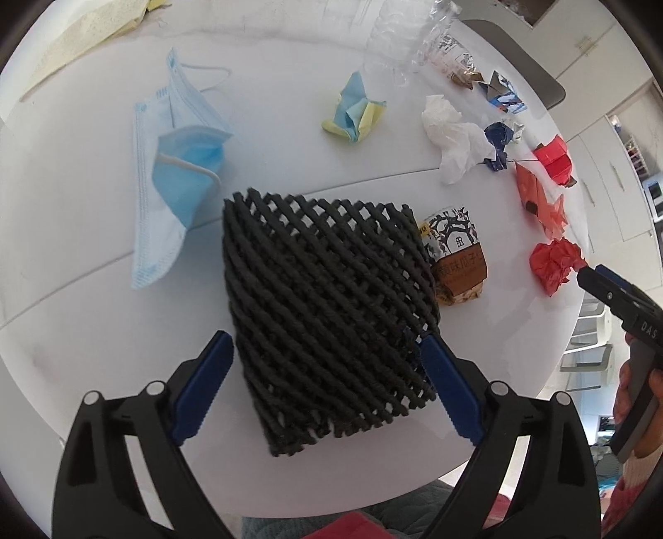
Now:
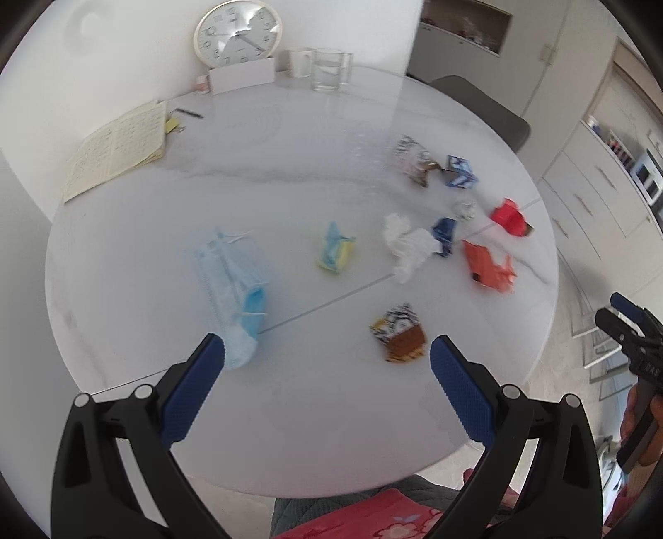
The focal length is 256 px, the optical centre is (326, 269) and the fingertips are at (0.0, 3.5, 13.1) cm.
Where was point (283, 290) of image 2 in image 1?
[262, 158]
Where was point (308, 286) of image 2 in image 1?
[305, 157]
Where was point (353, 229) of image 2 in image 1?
[379, 98]
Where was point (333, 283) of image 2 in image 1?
[345, 160]
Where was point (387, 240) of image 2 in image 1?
[433, 119]
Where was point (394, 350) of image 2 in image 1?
[444, 281]
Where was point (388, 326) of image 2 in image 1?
[437, 238]
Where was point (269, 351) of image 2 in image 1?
[208, 256]
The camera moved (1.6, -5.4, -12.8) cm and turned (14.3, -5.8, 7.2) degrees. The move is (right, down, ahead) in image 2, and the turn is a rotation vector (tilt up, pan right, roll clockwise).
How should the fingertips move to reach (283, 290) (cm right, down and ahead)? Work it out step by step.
Match in image 1: (262, 158)
Lens distortion: too large to triangulate
Depth: about 29.9 cm
Right of the camera = (x - centre x) * depth / focal length = (283 - 326) * 29.9 / 256 = -5.0 cm
Down from the camera = (y - centre y) * depth / focal length = (290 - 269) * 29.9 / 256 = 2.5 cm
From the fingertips = (right, down, depth) - fingertips = (-5.0, 2.5, 29.9) - (0.0, 3.5, 13.1) = (-5.0, -1.0, 16.8) cm
Between the fingers? no
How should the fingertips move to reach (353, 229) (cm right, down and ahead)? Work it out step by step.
Match in image 1: (379, 98)
Lens distortion: too large to triangulate
Depth: about 35.1 cm
Right of the camera = (x - centre x) * depth / focal length = (353 - 326) * 35.1 / 256 = 3.7 cm
Down from the camera = (y - centre y) * depth / focal length = (229 - 269) * 35.1 / 256 = -5.5 cm
From the fingertips = (right, down, depth) - fingertips = (3.7, -5.5, 35.1) - (0.0, 3.5, 13.1) = (3.7, -9.0, 22.0) cm
Between the fingers? no
